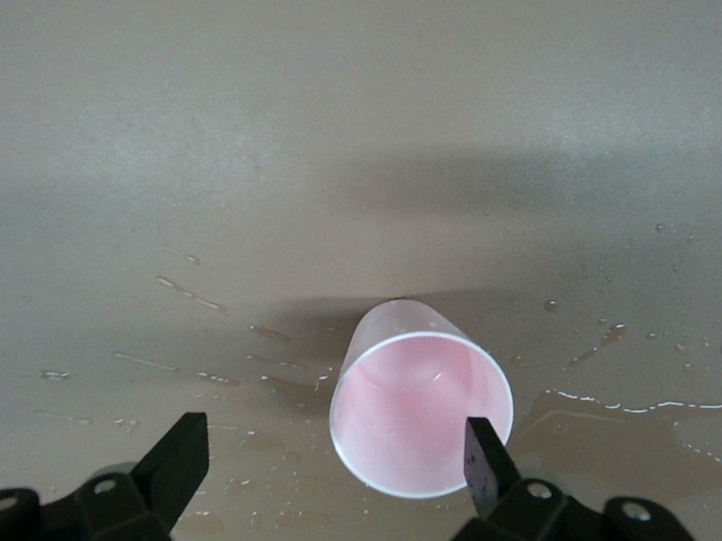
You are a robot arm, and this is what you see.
1. I wonder if the point at (299, 364) is further away from the camera than the point at (411, 85). (Y/N)
Y
2. Distance, the point at (665, 338) to the point at (411, 85)? Use millimetres. A rough figure will do. Just the number.
215
3. Tell me how far it is between the point at (14, 400) and the point at (649, 407). Use millimetres. A rough figure will do. Just the number.
397
4. Estimate depth: the point at (14, 400). Use millimetres. A rough figure will do. Just the number.
265
5. Give me the direct distance from the point at (485, 202) to the point at (299, 364). Use millimetres. A rough figure will do. Just the number.
144
6. Compute the depth of the point at (485, 202) in camera coordinates. Use millimetres. A rough figure will do. Just the number.
243
